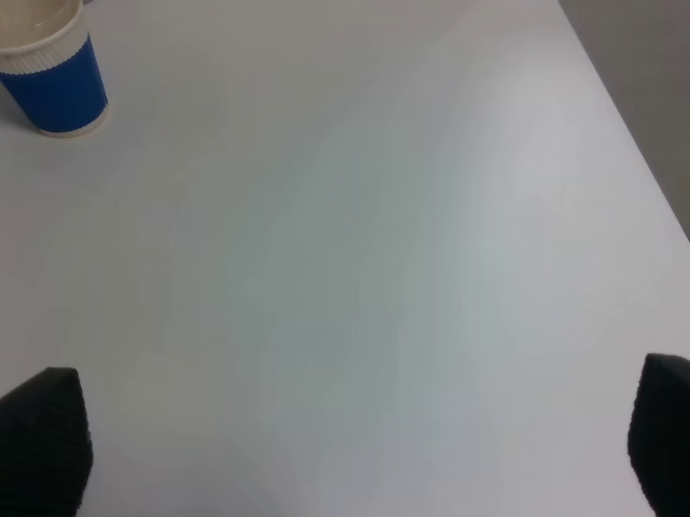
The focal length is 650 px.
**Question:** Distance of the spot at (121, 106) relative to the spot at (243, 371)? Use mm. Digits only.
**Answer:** 250

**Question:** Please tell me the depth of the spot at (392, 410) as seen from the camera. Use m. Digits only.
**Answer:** 0.339

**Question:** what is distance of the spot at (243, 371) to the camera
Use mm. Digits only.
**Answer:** 356

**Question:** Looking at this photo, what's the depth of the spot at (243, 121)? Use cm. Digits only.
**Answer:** 47.9

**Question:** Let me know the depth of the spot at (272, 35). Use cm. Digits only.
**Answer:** 54.1

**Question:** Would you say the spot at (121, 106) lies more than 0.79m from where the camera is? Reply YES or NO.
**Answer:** NO

